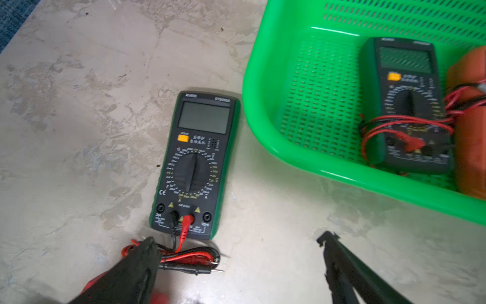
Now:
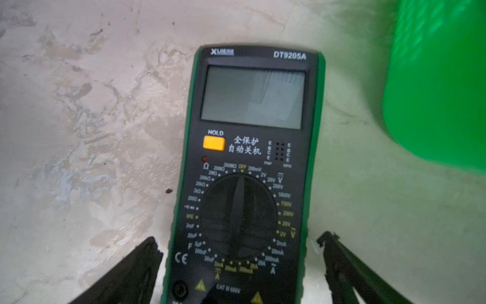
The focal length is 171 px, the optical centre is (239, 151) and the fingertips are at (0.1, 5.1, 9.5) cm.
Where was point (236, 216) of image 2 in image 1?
[191, 172]
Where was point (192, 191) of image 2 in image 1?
[170, 161]
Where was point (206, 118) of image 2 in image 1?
[180, 126]
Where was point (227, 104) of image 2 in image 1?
[191, 120]
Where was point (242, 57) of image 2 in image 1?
[200, 99]
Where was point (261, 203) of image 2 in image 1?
[203, 166]
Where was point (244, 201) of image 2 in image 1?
[195, 165]
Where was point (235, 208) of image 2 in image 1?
[191, 168]
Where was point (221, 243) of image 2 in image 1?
[183, 184]
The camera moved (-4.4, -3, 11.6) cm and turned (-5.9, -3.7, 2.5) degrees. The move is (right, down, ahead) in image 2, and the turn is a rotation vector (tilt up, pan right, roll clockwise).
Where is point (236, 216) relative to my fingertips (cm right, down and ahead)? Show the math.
In image 1: (191, 172)
Lens distortion: small
Corrected for the turn = (191, 172) rotated by (5.9, 3.7, -2.5) degrees = (204, 156)
Parallax in y = 156 - 216 = -60 px
Pixels from centre = 156 - 151 = 5 px
Depth = (focal length * move down - pixels from centre * move ahead) / parallax = (171 * (-3) - 5 * 11.6) / (-60) = (-513 - 58) / (-60) = -571 / (-60) = 9.5 cm
Right of the camera ≈ -0.2 cm
Down from the camera ≈ 3.4 cm
From the fingertips = (right, down, depth) - fingertips = (-0.2, 3.4, 9.5) - (0.1, 5.1, 9.5) = (-0.3, -1.7, 0.0) cm
Between the fingers? maybe
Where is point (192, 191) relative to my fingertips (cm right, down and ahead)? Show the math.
In image 1: (170, 161)
Lens distortion: small
Corrected for the turn = (170, 161) rotated by (5.9, 3.7, -2.5) degrees = (183, 146)
Parallax in y = 146 - 191 = -45 px
Pixels from centre = 146 - 151 = -5 px
Depth = (focal length * move down - pixels from centre * move ahead) / parallax = (171 * (-3) - (-5) * 11.6) / (-45) = (-513 - (-58)) / (-45) = -455 / (-45) = 10.1 cm
Right of the camera = (x - centre x) * depth / focal length = (192 - 239) * 10.1 / 171 = -2.8 cm
Down from the camera = (y - centre y) * depth / focal length = (191 - 151) * 10.1 / 171 = 2.4 cm
From the fingertips = (right, down, depth) - fingertips = (-2.8, 2.4, 10.1) - (0.1, 5.1, 9.5) = (-2.9, -2.7, 0.6) cm
Between the fingers? no
